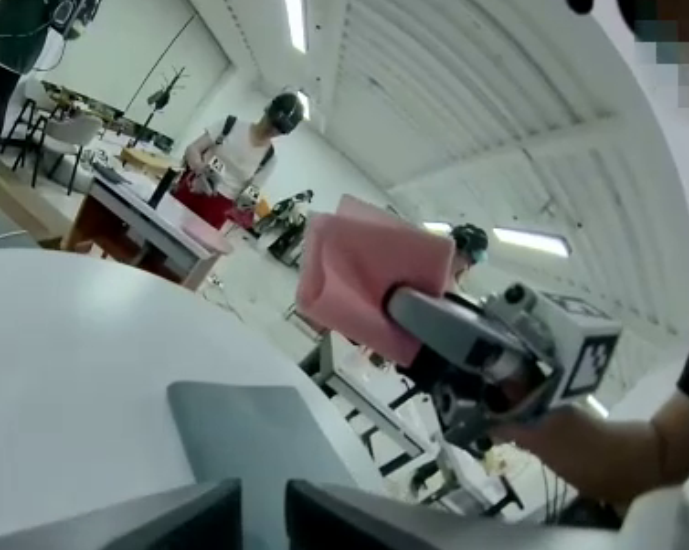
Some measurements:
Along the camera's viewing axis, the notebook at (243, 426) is 18 centimetres out.
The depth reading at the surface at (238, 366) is 26 centimetres.
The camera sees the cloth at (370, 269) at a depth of 19 centimetres.
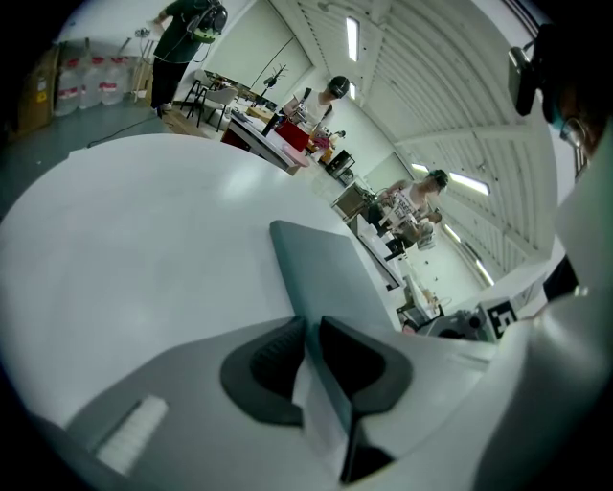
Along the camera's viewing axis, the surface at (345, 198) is 323 centimetres out.
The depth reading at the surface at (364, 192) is 300 centimetres.
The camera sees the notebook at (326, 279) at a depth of 15 centimetres.
